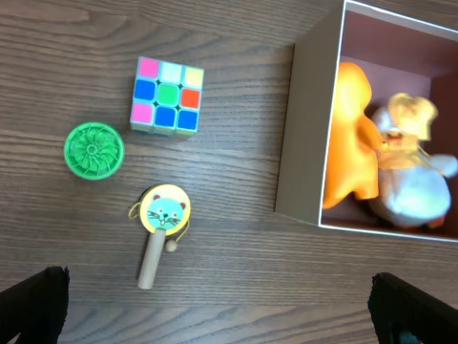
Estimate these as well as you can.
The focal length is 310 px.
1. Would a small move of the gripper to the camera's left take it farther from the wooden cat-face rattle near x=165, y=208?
no
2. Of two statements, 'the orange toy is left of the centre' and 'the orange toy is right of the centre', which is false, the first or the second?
the first
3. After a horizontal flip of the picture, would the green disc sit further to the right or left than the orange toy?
right
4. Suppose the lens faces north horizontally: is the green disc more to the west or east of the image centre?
west
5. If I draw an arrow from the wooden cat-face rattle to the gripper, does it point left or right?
right
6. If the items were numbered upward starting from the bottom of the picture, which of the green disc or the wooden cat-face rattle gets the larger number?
the green disc
